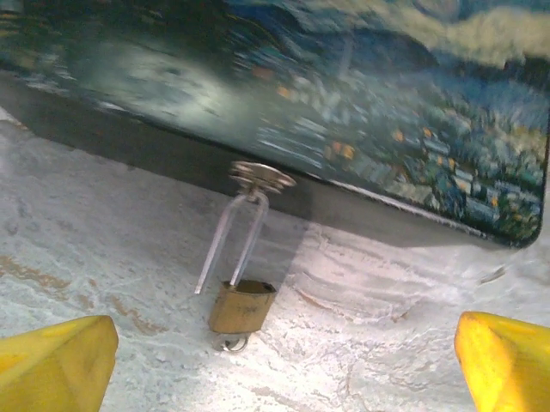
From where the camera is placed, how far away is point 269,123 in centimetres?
11.8

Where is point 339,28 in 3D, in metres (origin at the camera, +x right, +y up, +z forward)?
(0.024, 0.069, 0.131)

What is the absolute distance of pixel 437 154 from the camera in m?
0.135

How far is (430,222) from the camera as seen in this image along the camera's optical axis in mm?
134

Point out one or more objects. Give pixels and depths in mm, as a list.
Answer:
- blue painted box (361, 112): 128 mm
- table (404, 300): 217 mm
- key (230, 344): 185 mm

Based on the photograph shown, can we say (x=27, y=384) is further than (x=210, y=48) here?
No

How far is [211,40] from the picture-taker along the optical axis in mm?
116

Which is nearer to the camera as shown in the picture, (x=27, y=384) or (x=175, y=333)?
(x=27, y=384)

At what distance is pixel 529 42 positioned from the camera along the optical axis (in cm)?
15.6

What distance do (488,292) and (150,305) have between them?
0.222m

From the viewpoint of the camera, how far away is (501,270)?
0.786 feet

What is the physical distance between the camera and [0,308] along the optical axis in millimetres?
161

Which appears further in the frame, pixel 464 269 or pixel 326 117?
pixel 464 269

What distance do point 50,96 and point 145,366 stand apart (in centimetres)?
13.7

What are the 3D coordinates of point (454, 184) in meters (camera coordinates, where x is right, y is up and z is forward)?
(0.070, 0.009, 0.135)

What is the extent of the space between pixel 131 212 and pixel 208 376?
98 mm

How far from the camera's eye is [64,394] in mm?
73

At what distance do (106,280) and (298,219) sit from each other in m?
0.111
